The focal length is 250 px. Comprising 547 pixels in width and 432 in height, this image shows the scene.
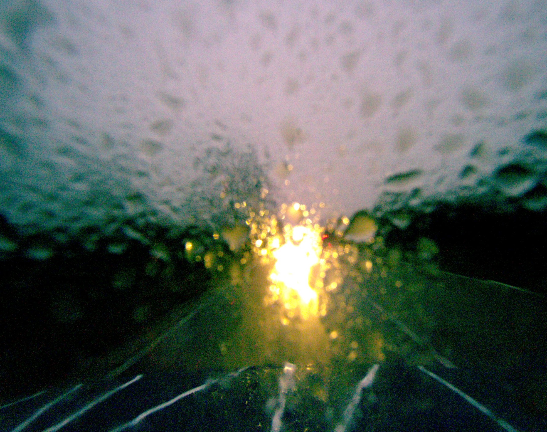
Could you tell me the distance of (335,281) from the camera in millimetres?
8563

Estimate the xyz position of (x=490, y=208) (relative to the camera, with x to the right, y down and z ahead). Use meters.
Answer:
(11.39, -0.42, 12.56)

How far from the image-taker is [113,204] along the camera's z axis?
10355 millimetres

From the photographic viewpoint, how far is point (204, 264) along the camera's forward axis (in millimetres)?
16200

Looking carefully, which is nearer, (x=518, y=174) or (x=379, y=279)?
(x=379, y=279)

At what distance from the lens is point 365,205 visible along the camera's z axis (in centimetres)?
256

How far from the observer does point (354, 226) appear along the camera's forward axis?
148 feet

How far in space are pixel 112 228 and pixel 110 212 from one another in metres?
0.63

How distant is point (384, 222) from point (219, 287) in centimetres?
2555

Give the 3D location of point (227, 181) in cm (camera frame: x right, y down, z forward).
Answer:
(-457, -334, 2625)

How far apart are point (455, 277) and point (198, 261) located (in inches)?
505

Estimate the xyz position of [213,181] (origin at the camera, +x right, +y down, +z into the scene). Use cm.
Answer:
(-525, -298, 2321)

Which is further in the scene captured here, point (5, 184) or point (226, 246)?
point (226, 246)

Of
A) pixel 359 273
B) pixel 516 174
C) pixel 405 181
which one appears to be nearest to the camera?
pixel 359 273

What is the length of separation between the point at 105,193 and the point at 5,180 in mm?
3046

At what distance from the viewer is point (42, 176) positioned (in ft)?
25.9

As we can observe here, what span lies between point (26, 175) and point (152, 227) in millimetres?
5101

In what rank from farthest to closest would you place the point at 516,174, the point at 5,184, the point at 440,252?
the point at 440,252 → the point at 516,174 → the point at 5,184

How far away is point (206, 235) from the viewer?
17109mm

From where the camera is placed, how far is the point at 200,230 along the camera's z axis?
17377 millimetres

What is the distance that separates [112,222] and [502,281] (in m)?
14.3

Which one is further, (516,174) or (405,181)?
(405,181)

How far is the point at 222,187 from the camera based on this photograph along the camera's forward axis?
23569 millimetres
